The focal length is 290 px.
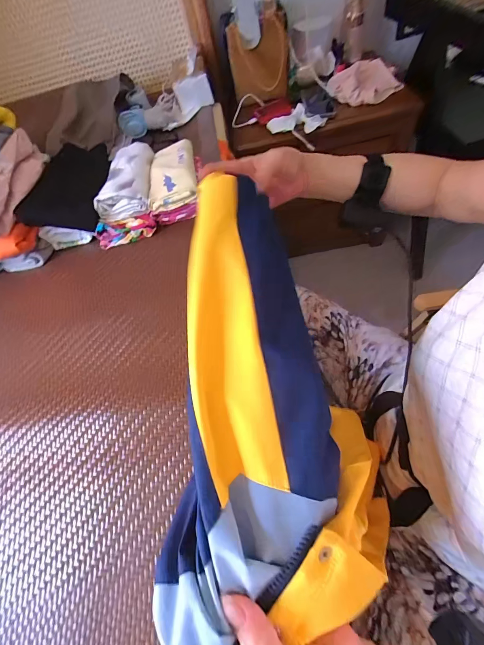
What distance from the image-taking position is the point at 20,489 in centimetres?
37.5

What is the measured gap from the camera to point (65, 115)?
729mm

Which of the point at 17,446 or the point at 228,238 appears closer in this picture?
the point at 228,238

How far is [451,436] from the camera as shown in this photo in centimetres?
25.4

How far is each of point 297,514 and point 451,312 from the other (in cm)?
21.5

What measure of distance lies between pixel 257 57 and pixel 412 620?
118.9cm

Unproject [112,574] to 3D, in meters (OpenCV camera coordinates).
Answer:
(-0.136, 0.266, 0.307)

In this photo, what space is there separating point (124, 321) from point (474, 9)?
123.9cm

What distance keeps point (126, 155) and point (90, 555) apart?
2.224 feet

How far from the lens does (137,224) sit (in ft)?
1.888

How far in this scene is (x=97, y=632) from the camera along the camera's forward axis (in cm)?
28.3

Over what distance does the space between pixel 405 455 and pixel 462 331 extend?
0.740 feet

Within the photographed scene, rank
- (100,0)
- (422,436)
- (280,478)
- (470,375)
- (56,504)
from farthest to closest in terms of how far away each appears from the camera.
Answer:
(100,0), (56,504), (422,436), (470,375), (280,478)

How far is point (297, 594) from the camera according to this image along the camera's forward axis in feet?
0.624

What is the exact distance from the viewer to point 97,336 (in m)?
0.474

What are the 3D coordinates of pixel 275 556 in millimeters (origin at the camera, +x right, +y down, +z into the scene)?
(23, 158, 197)

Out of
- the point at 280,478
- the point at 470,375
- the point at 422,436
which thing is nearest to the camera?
the point at 280,478

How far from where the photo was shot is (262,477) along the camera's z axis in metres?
0.209

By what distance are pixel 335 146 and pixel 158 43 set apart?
22.84 inches

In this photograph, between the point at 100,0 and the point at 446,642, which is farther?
the point at 100,0

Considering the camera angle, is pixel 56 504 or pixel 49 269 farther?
pixel 49 269

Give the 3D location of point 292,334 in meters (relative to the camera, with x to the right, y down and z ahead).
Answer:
(0.044, 0.010, 0.254)

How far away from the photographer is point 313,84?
82.9 cm
